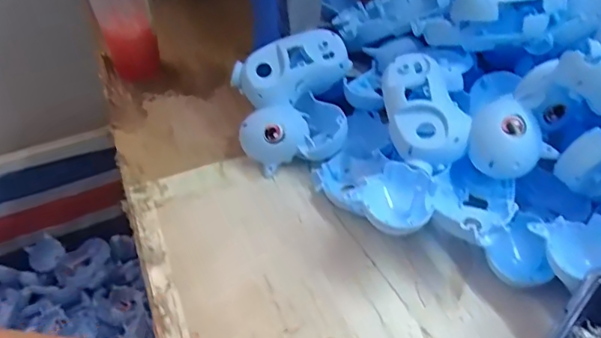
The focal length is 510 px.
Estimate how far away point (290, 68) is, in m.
0.51
